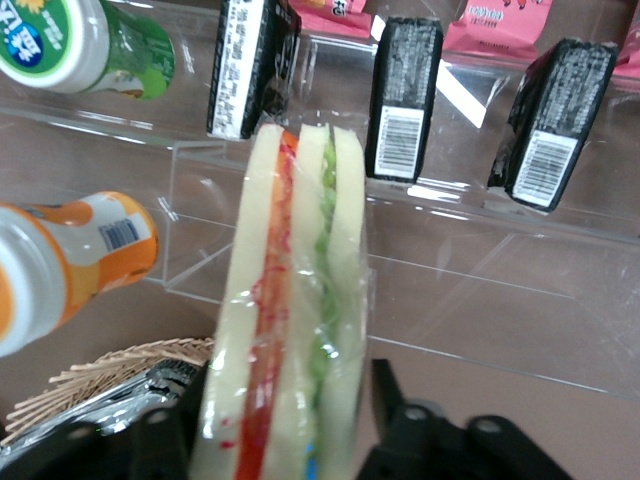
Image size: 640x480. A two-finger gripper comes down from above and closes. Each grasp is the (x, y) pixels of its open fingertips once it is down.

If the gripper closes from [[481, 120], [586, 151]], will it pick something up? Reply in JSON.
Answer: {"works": true}

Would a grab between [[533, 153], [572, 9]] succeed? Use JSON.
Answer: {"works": false, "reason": "finger_hits_object"}

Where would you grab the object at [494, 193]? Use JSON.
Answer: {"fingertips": [[463, 150], [616, 108]]}

